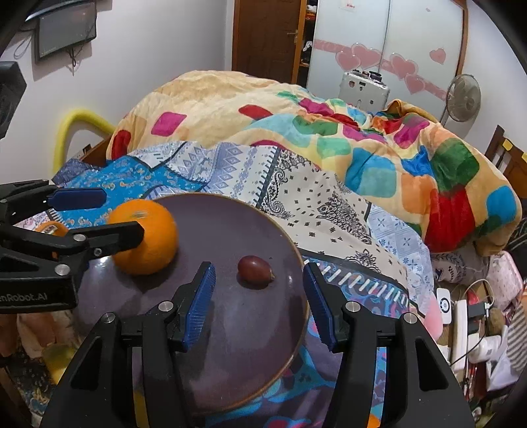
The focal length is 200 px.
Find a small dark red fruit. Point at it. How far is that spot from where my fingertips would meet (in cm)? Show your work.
Where the fingertips would meet: pixel (259, 274), depth ≈ 12.9 cm
Small dark red fruit: pixel (255, 268), depth ≈ 14.9 cm
Forward = object depth - fingertip depth = 14.9 - 12.9 = 2.0 cm
Right of the fingertips ≈ -0.2 cm
Down from the fingertips ≈ 0.1 cm
Straight-line distance = √(forward² + right² + down²) = √(2.0² + (-0.2)² + 0.1²) = 2.0 cm
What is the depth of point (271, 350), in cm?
11.1
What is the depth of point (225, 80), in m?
0.61
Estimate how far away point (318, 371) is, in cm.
11.1
